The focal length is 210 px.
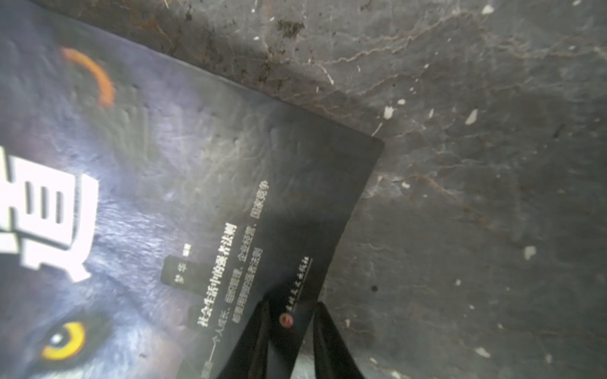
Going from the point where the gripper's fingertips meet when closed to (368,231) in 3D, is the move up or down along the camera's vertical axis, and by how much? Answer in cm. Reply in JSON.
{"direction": "up", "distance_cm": 3.2}

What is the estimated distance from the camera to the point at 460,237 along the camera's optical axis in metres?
0.101

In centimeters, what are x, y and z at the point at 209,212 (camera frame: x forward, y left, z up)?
(9.3, 3.6, -0.9)

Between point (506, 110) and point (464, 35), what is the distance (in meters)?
0.038

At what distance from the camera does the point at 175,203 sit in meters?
0.090

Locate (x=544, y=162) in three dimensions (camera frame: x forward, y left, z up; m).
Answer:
(0.097, -0.115, 0.012)

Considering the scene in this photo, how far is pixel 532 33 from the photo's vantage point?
0.317 feet

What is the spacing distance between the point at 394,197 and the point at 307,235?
0.046 meters

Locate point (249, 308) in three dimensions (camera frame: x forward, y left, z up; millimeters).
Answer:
(98, 20, -51)

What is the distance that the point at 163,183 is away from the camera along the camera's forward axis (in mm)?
88

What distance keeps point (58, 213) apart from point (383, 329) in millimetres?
154

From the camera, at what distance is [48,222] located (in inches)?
3.51

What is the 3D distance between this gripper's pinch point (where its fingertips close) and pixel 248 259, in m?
0.030

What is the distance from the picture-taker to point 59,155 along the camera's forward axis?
0.085 metres

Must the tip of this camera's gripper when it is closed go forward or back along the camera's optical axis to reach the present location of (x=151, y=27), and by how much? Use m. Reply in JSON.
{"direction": "forward", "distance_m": 0.019}

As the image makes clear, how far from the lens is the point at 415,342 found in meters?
0.104

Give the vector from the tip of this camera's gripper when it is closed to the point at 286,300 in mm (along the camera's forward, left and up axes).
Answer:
(3, 3, 3)

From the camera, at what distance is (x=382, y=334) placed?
0.105m

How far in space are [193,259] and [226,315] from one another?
2.9 centimetres

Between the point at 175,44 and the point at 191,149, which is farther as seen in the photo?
the point at 175,44

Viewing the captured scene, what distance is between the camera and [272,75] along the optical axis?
109 millimetres

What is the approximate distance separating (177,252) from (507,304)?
0.154 metres

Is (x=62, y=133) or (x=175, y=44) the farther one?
(x=175, y=44)

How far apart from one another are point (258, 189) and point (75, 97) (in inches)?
3.05
